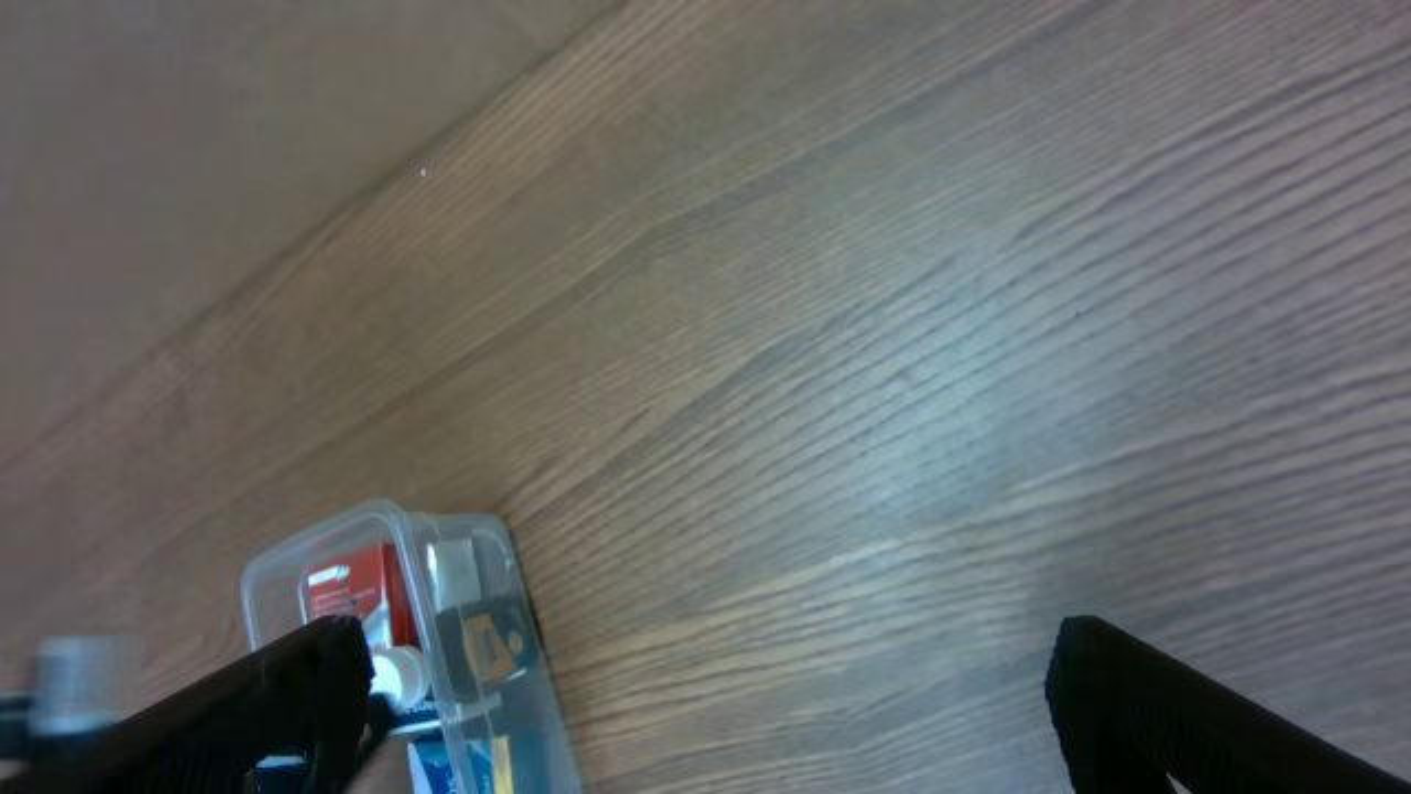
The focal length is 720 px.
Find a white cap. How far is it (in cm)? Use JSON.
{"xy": [400, 662], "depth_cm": 39.4}
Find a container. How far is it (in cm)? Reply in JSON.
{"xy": [492, 684], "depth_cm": 40.3}
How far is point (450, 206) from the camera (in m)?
0.515
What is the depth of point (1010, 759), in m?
0.341
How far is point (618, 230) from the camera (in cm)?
45.6
